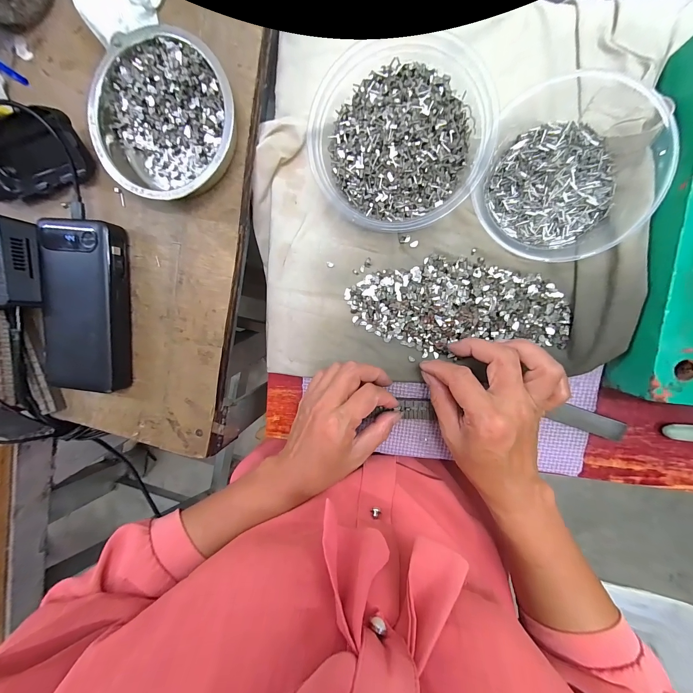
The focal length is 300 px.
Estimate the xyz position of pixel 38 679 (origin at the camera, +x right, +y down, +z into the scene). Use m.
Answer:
(-0.155, 0.167, 0.150)

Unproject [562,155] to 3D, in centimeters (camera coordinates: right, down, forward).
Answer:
(16.7, -14.8, 23.0)

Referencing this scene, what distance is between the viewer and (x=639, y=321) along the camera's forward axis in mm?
229

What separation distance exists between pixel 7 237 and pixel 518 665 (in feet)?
1.568

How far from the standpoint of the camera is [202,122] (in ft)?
0.805

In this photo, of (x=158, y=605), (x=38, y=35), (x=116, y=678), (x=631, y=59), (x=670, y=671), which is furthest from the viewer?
(x=670, y=671)

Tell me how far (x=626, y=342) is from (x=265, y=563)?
0.304 m

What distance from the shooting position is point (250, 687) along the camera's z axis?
133mm

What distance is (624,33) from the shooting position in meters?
0.231

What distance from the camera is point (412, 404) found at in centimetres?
28.1

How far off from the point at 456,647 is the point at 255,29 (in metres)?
0.449

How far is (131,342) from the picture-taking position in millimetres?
290

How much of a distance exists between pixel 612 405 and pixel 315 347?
0.918 ft

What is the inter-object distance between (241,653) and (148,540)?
0.149m

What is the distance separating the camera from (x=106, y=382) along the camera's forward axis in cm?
27.4

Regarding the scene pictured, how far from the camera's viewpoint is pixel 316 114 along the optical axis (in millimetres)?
222

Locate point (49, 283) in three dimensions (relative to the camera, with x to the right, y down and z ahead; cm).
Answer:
(-26.7, -5.6, 26.7)

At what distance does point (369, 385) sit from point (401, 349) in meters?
0.056

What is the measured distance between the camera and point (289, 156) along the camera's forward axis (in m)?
0.275

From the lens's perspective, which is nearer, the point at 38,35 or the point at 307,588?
the point at 307,588

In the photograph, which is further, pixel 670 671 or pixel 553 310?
pixel 670 671

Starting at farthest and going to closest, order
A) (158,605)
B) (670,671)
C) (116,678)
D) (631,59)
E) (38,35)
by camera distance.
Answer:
1. (670,671)
2. (38,35)
3. (631,59)
4. (158,605)
5. (116,678)

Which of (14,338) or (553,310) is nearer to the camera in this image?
(553,310)
